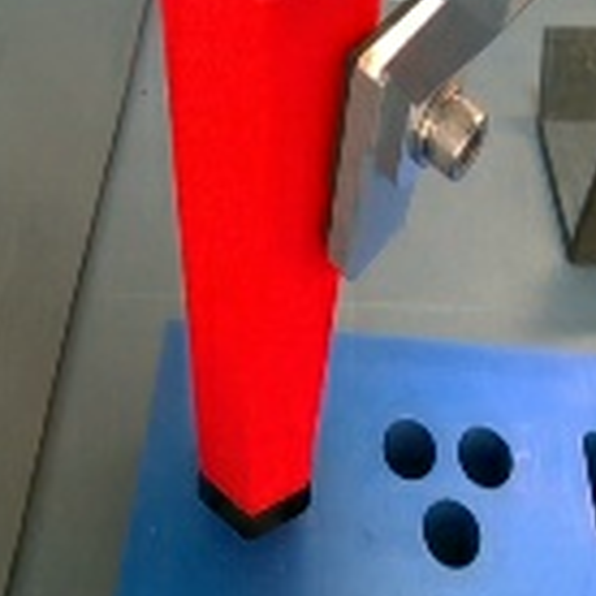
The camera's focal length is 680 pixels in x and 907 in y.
### which of pixel x=75, y=580 and pixel x=252, y=326 does the camera see from farther away
The more distant is pixel x=75, y=580.

### how far apart pixel x=252, y=326 and pixel x=75, y=580
approx 6.3 inches

### Work out which of pixel x=459, y=485 and pixel x=92, y=442 is closer to the camera.
Going with pixel x=459, y=485.

